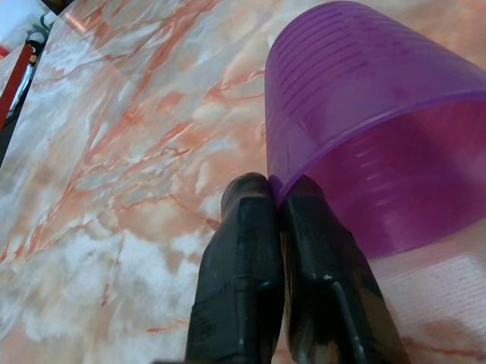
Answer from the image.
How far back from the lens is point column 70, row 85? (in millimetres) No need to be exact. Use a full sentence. The distance from the camera to point column 70, row 85 is 387 mm.
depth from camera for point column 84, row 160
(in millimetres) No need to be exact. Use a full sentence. The distance between the camera and point column 84, row 160 comes out to 272 mm.
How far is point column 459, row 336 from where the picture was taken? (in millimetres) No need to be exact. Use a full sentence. Point column 459, row 336 lies at roughly 96 mm from the camera.
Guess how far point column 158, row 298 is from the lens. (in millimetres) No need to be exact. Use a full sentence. From where the picture was taken, point column 158, row 298 is about 159 mm away.
